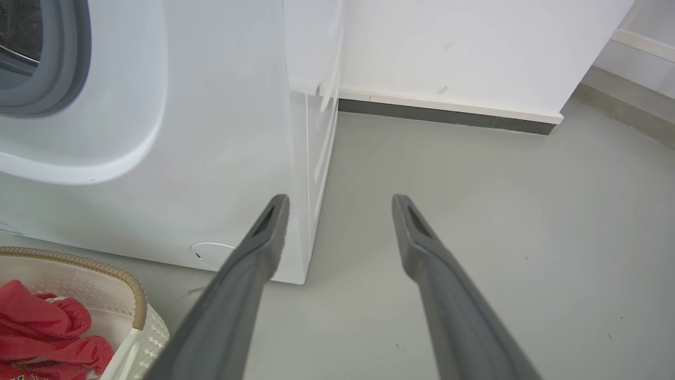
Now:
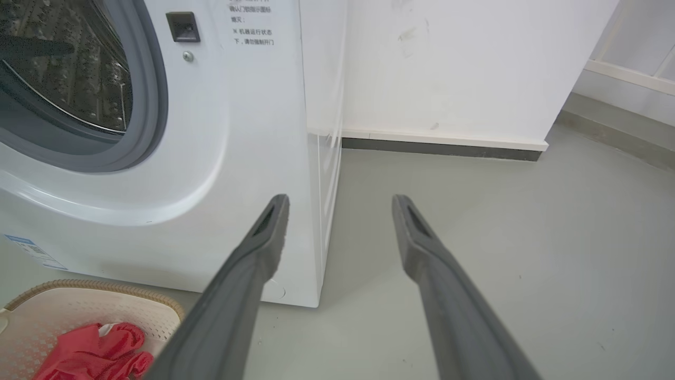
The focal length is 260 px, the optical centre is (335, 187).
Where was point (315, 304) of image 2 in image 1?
[301, 280]
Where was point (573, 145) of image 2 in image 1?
[587, 120]
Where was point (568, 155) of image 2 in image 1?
[581, 131]
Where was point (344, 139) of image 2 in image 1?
[340, 100]
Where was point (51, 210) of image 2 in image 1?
out of view
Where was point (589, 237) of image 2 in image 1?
[600, 219]
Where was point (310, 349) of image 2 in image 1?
[294, 329]
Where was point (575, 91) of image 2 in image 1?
[592, 62]
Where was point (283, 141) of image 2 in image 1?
[249, 67]
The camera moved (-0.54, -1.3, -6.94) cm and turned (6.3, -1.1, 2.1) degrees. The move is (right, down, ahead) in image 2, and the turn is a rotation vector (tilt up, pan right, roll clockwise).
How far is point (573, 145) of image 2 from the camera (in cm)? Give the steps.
Match in image 1: (587, 120)
Lens distortion: too large to triangulate
Depth ≈ 97.3 cm
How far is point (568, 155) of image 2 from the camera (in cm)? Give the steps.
Match in image 1: (581, 131)
Lens distortion: too large to triangulate
Depth ≈ 91.8 cm
